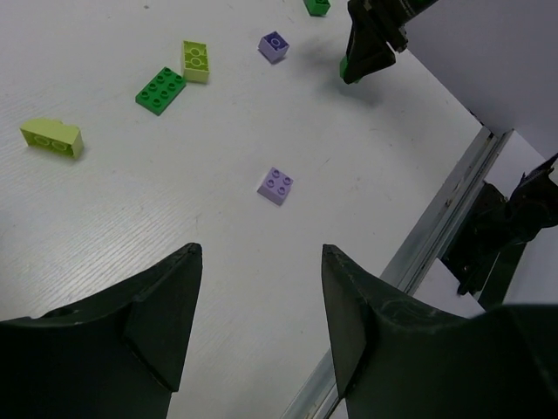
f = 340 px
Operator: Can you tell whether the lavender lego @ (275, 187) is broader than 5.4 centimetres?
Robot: No.
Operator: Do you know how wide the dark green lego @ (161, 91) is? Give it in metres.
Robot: roughly 0.032 metres
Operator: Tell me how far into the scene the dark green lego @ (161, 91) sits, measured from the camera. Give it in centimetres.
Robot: Roughly 41.3 centimetres.
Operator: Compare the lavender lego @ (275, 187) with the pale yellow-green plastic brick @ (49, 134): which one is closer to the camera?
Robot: It looks like the pale yellow-green plastic brick is nearer.
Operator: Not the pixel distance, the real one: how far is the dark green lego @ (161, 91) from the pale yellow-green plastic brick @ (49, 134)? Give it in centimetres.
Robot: Around 13.8 centimetres, point to point.
